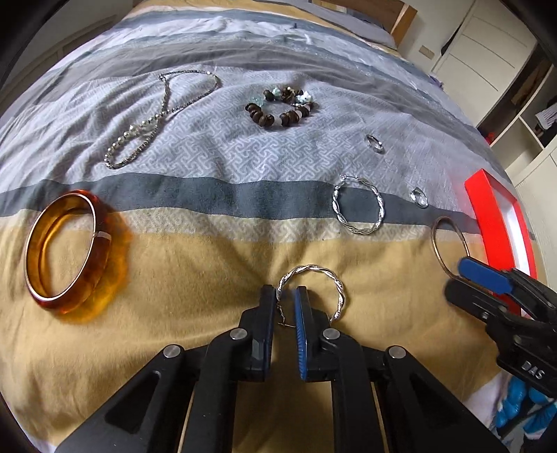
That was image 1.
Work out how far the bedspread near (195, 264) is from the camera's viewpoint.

9.5 centimetres

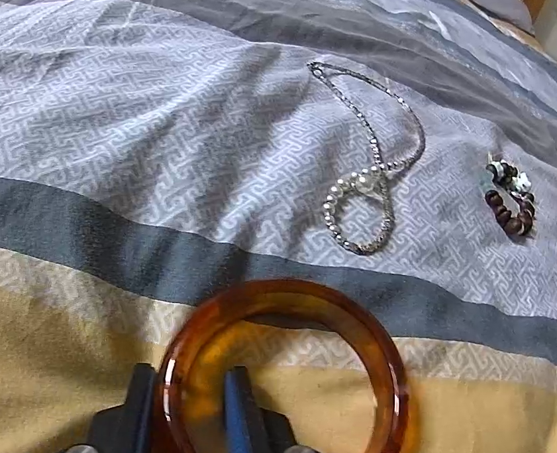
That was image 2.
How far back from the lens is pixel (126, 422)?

7.8 centimetres

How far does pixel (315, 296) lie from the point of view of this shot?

12.4 centimetres

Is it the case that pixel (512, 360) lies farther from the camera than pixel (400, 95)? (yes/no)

no

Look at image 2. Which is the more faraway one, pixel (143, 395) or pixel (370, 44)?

pixel (370, 44)

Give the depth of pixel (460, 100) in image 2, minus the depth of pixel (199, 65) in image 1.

13.0 centimetres

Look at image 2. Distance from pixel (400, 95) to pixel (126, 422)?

25.9 centimetres

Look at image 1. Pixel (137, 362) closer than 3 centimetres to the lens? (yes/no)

no

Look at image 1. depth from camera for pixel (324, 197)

13.1 centimetres

